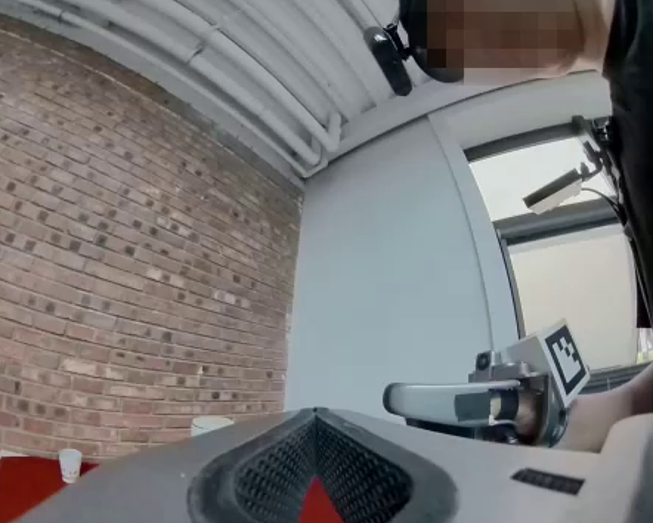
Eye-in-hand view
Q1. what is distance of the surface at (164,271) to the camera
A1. 79.0 cm.

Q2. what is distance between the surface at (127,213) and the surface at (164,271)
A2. 28.6 cm.

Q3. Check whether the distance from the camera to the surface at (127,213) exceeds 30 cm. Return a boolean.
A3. True

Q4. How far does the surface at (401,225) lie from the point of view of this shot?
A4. 113.4 cm.

